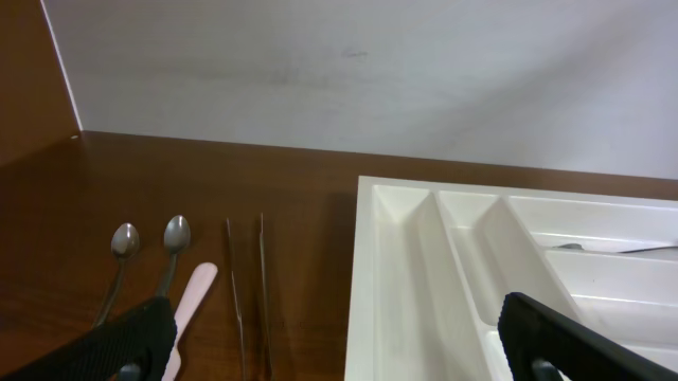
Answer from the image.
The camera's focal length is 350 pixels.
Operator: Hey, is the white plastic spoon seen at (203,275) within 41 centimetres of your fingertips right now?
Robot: yes
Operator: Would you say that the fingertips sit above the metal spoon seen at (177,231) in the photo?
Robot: no
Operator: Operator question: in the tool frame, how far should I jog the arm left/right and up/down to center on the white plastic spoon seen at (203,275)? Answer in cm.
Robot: left 13.3 centimetres, down 14.8 centimetres
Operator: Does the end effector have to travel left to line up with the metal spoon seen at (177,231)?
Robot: yes
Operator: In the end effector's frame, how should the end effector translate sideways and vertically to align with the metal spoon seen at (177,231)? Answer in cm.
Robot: left 17.7 centimetres, down 13.1 centimetres
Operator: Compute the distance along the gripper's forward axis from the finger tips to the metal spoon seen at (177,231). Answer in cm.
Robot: approximately 24.4 centimetres
